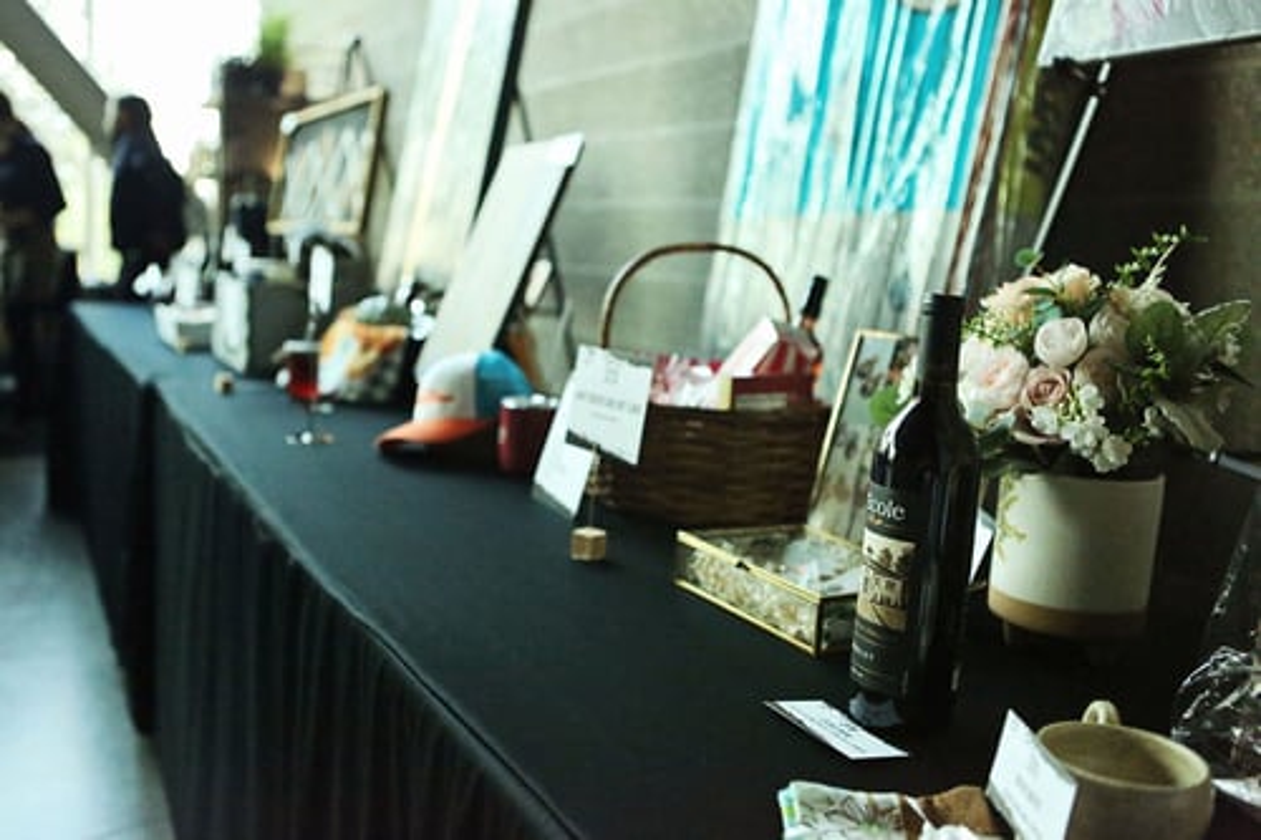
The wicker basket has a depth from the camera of 1.7 meters.
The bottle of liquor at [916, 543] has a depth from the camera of 1.2 meters.
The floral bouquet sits 1.3 meters from the camera.
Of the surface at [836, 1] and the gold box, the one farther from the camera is the surface at [836, 1].
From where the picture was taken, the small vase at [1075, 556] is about 1.4 meters away.
